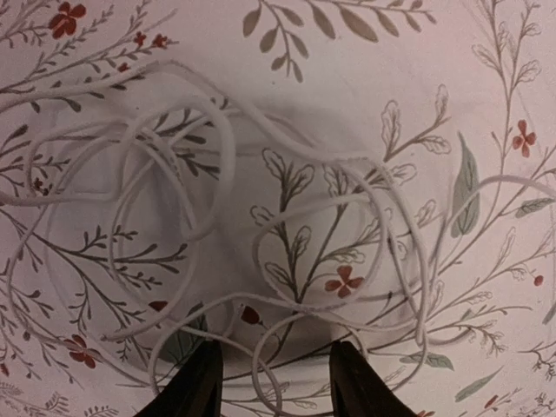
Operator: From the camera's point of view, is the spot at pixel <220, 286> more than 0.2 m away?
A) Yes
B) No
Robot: B
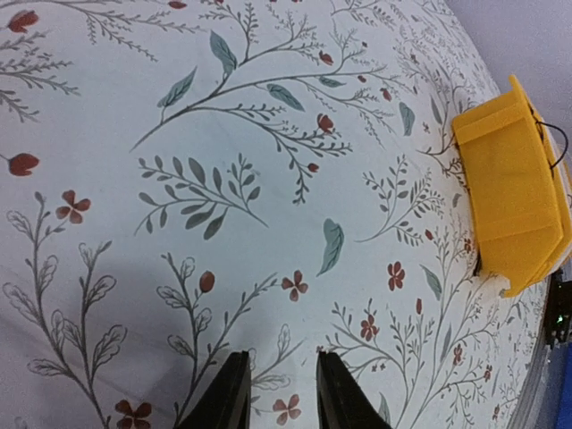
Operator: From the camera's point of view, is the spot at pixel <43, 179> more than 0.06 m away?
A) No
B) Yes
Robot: B
